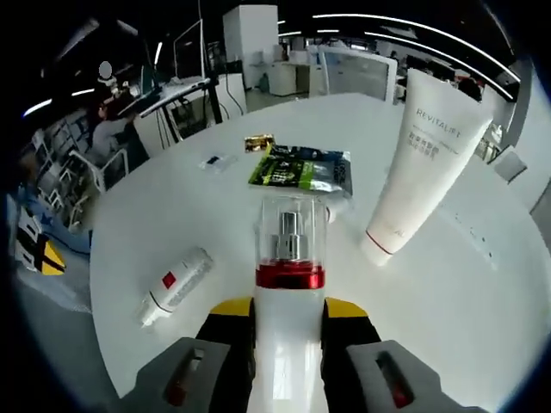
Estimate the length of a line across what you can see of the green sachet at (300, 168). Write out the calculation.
Physical size ≈ 15.7 cm
Edge pixels: (258, 163), (350, 175)
Size in pixels = √((350 − 258)² + (175 − 163)²) = 93 px
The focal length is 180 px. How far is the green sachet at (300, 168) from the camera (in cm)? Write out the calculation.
Distance from the camera = focal length × physical size / size in pixels = 180 × 15.7 / 93 = 30.4 cm
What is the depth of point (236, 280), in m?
0.18
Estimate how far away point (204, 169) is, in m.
0.31
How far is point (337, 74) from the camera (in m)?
0.77
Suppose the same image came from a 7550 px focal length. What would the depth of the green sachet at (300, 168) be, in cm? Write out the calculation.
Distance from the camera = focal length × physical size / size in pixels = 7550 × 15.7 / 93 = 1274.6 cm
